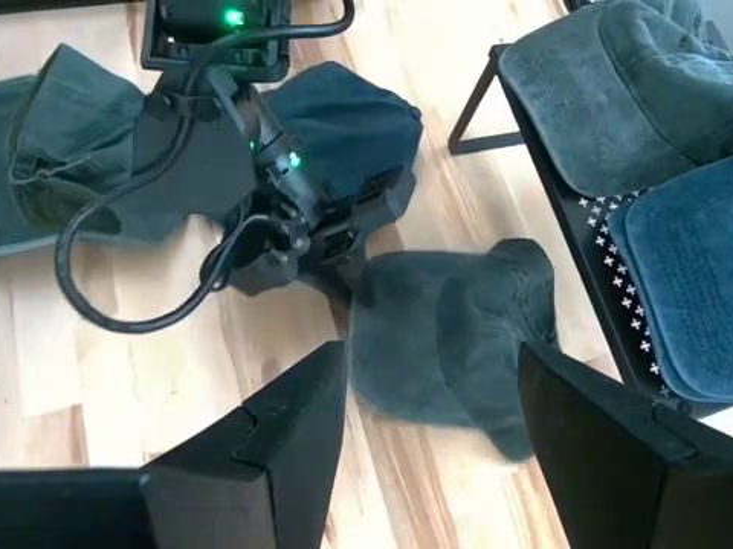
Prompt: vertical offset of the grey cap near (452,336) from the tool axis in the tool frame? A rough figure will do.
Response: Down 14cm.

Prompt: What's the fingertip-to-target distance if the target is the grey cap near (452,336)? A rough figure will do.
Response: Roughly 32cm.

